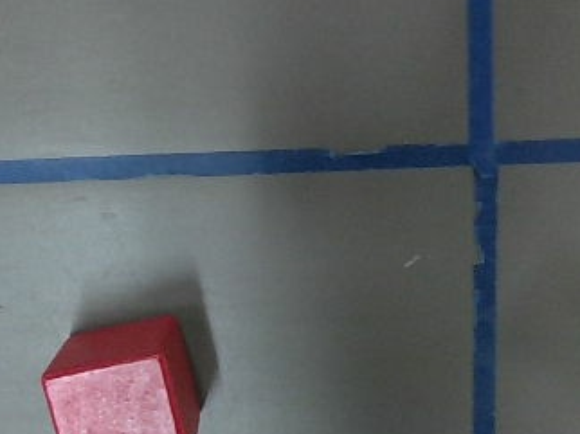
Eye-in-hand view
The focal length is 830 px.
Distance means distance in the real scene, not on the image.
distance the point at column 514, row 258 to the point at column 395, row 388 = 7.2 cm
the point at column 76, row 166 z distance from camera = 32.3 cm
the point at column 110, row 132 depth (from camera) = 32.0 cm
